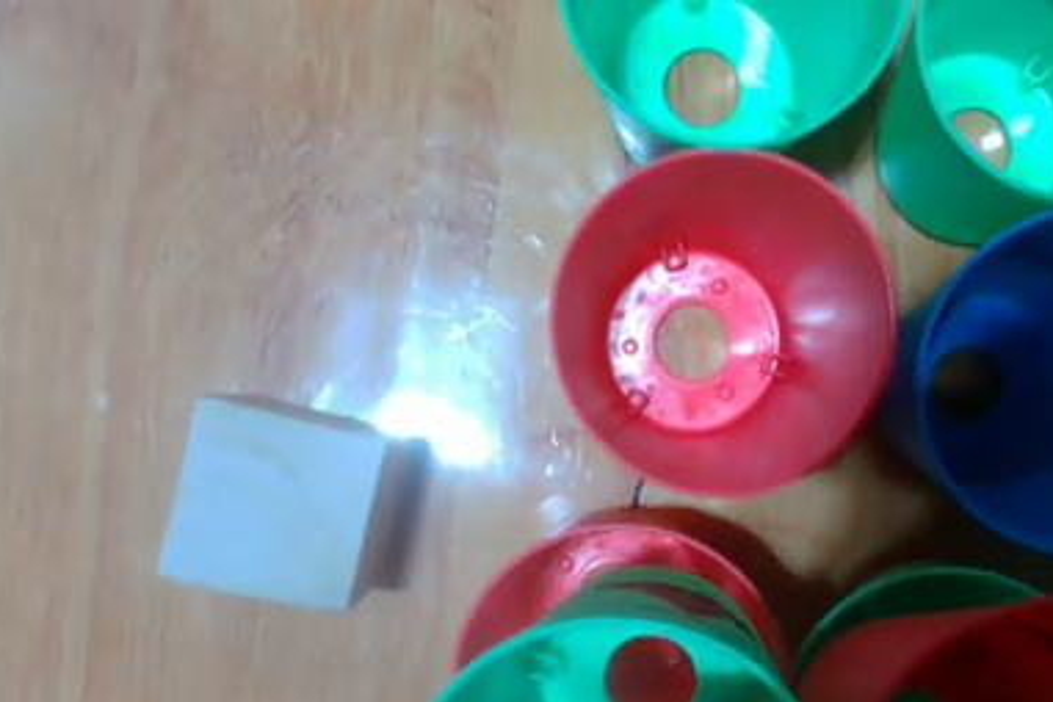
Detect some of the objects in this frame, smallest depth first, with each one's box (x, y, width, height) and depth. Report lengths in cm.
1. white cube block: [160, 398, 238, 213], 31.6 cm
2. red plastic cup: [550, 152, 345, 345], 34.1 cm

